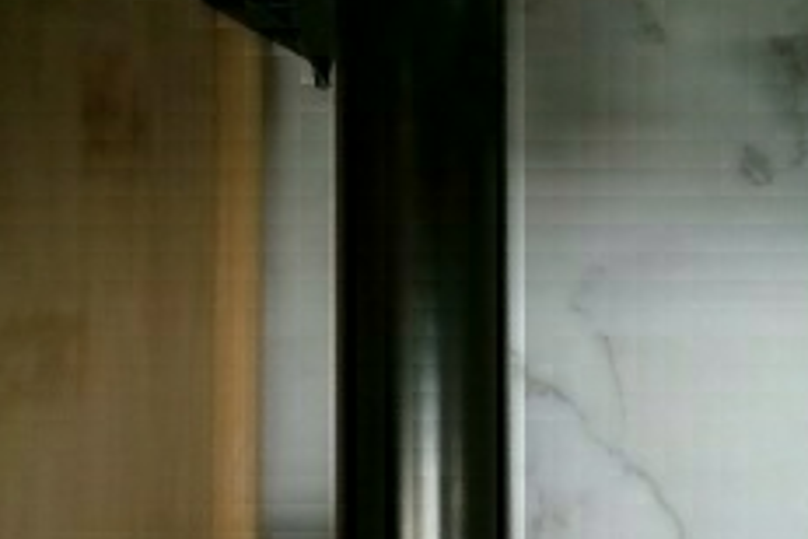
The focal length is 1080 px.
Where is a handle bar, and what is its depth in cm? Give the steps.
Position in the image: (424, 323)
Endpoints: (341, 307), (505, 307)
Span in the image = 505 - 341 = 164 px
Real span ≈ 1.9 cm
Distance from the camera = focal length * real span / span in the image = 1080 * 1.9 / 164 = 12.5 cm
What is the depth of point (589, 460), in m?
0.208
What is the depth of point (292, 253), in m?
0.219
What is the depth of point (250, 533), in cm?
21.1
